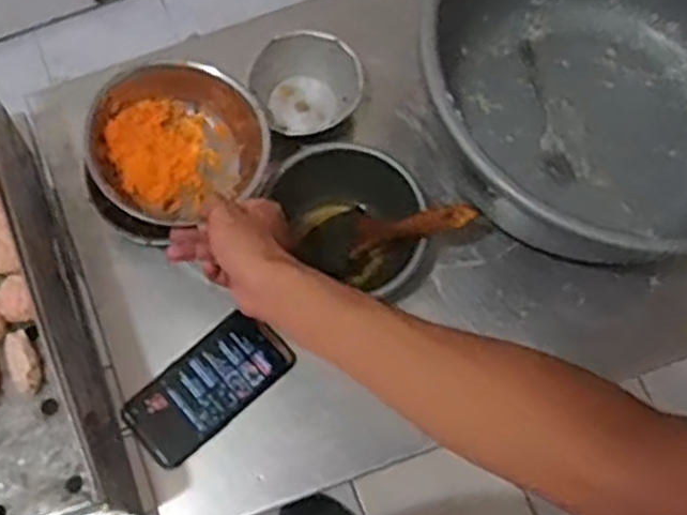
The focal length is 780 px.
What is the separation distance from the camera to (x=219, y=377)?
0.732 m

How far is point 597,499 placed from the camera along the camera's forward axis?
0.441 m

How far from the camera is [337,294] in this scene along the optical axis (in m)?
0.545

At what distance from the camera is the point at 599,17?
2.873ft

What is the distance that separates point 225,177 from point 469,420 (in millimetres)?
350

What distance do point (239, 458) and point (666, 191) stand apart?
1.625 ft

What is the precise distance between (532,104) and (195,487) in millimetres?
519

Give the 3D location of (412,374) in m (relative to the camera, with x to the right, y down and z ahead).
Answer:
(0.041, 0.078, 0.513)

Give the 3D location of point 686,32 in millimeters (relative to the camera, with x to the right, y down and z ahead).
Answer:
(337, -222, 874)

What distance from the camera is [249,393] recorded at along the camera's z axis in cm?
73.0

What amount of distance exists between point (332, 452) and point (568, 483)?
0.302 m

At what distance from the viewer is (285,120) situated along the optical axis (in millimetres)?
830

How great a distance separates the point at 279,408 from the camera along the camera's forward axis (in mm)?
731

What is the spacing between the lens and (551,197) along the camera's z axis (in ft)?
2.730

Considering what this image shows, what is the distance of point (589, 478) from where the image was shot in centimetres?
44.2

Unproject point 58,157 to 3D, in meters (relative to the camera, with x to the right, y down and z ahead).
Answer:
(-0.306, -0.104, 0.804)
